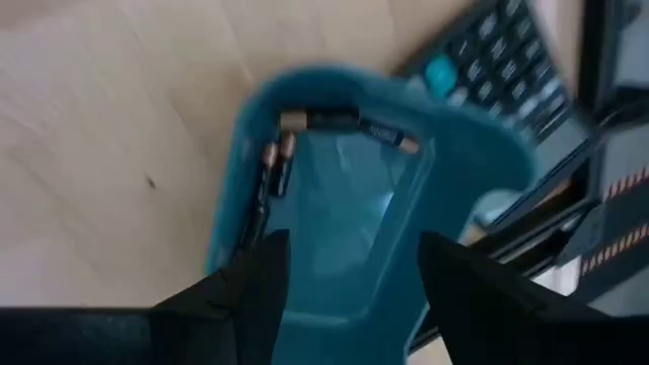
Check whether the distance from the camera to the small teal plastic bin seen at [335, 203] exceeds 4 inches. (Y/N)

Y

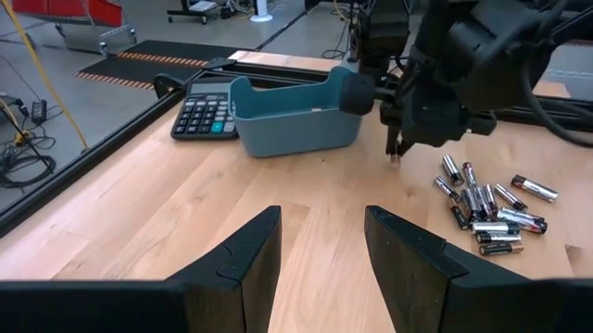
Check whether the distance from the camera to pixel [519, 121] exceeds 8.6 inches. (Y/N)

Y

